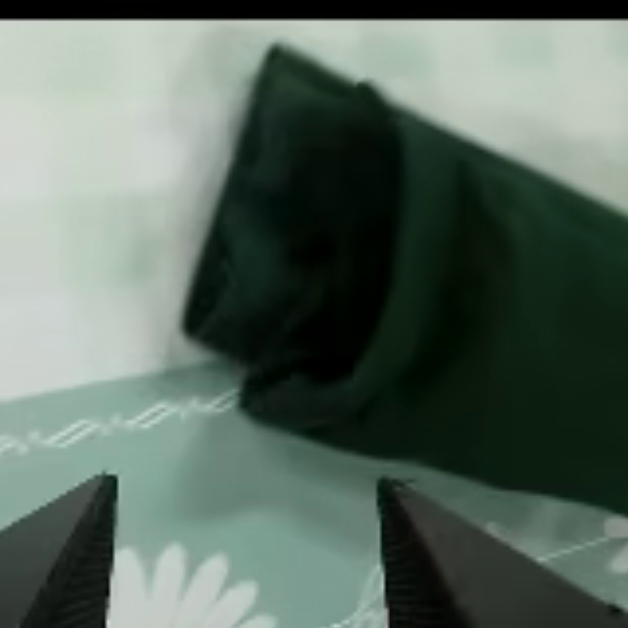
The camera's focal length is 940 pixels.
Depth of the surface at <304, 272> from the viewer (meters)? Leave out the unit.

0.391

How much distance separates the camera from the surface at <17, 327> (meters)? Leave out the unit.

0.365

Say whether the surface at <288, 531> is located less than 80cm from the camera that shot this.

yep

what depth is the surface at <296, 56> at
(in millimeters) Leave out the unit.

421

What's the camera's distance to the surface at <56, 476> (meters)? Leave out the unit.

0.370

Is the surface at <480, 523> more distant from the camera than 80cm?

nope

